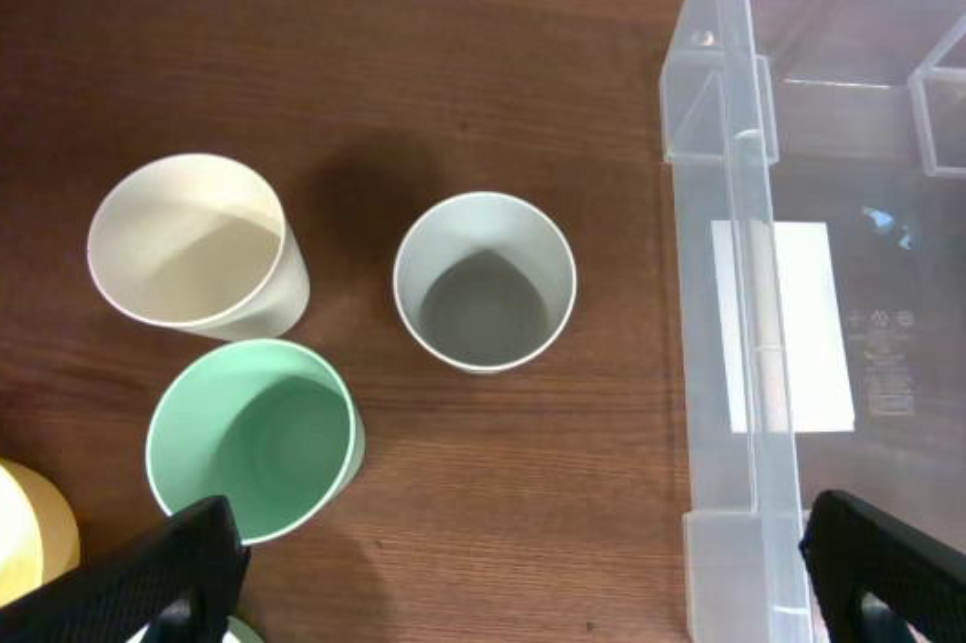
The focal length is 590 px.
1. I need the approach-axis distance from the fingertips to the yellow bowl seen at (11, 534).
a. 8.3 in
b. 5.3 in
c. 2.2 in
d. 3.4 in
b. 5.3 in
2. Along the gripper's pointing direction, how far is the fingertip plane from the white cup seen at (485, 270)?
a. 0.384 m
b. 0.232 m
b. 0.232 m
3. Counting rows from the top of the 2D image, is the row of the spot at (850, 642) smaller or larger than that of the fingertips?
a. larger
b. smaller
a. larger
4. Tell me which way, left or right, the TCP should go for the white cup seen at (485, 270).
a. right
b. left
b. left
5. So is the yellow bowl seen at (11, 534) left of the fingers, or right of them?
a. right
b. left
b. left
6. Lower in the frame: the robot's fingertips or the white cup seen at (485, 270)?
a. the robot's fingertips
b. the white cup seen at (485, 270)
a. the robot's fingertips
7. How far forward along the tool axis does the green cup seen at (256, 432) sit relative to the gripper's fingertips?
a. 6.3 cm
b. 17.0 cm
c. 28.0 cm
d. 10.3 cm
b. 17.0 cm
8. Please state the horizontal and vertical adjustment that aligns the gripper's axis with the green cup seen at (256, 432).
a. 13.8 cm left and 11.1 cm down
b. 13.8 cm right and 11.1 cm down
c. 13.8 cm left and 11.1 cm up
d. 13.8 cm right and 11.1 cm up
a. 13.8 cm left and 11.1 cm down
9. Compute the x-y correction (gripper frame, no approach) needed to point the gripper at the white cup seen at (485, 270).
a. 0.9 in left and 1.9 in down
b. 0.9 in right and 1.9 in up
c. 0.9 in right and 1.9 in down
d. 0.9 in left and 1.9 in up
a. 0.9 in left and 1.9 in down
